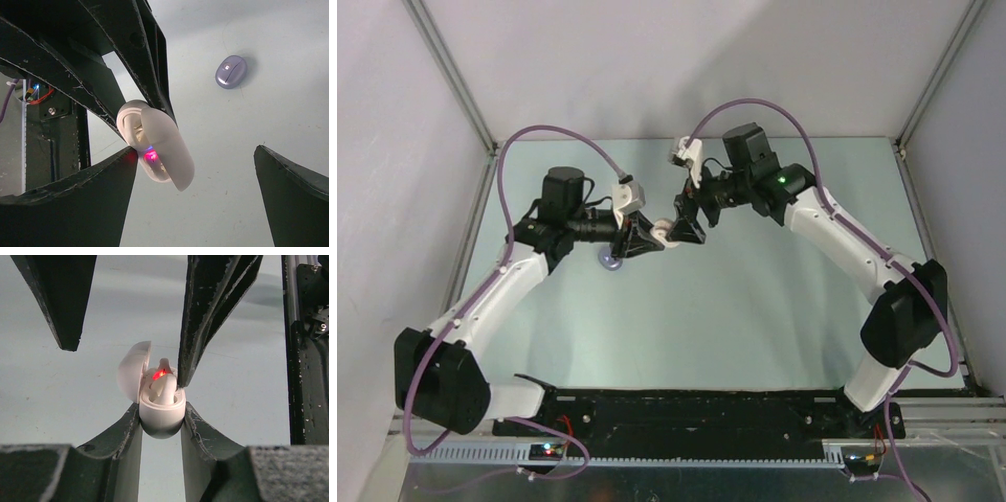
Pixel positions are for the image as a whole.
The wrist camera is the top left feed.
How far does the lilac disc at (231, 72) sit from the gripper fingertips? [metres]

0.269

